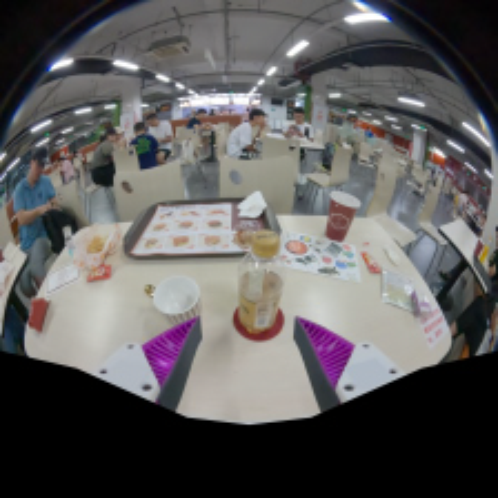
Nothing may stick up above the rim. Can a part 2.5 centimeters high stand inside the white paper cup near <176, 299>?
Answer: Yep.
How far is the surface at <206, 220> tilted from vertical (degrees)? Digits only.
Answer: 89
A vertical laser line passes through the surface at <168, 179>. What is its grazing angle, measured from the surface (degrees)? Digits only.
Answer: 15
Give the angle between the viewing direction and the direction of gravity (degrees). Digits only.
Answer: 50
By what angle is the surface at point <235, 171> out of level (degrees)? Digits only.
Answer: 75
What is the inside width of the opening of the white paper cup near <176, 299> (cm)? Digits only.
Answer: 7.6
